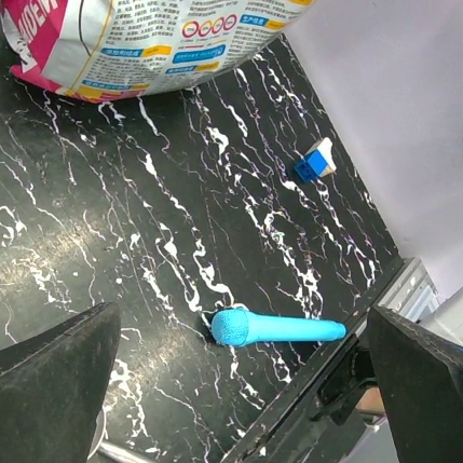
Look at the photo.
How much approach distance remains between the fingertips and the grey metal scoop? Answer in cm. No need to be exact. Write numbers in words. Answer: Four centimetres.
Please report the left/right offset of the grey metal scoop from the gripper. Answer in cm. No need to be exact. Write numbers in words. Answer: Twelve centimetres to the left.
